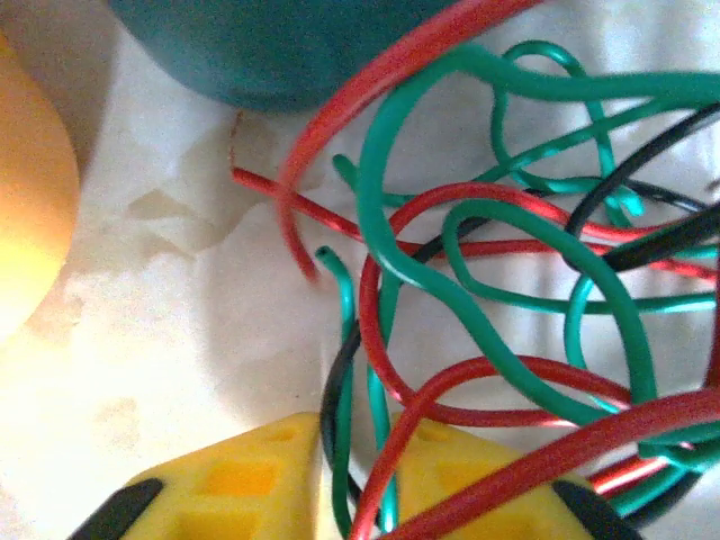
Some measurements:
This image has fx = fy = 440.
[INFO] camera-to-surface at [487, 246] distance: 103 mm
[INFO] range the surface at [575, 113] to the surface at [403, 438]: 94 mm
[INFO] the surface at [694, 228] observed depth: 59 mm
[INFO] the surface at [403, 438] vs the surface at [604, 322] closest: The surface at [403, 438]
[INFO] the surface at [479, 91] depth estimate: 115 mm
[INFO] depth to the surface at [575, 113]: 114 mm
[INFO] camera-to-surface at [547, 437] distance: 96 mm
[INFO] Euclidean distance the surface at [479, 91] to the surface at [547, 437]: 86 mm
